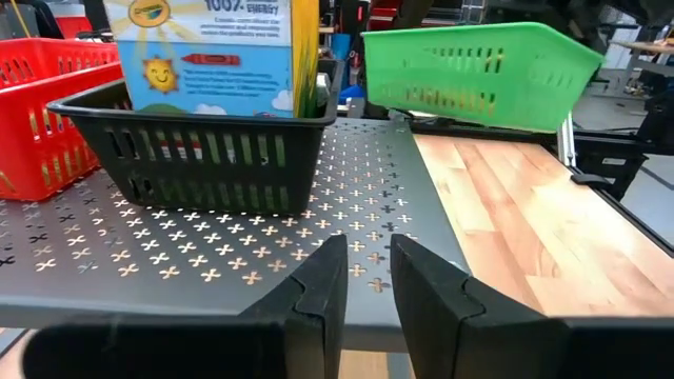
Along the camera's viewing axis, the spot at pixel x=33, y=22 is 75.5 inches out.
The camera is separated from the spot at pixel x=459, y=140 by 28.5 inches.
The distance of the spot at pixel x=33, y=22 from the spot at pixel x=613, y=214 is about 108.4 inches.
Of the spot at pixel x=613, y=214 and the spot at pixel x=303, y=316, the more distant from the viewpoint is the spot at pixel x=613, y=214.
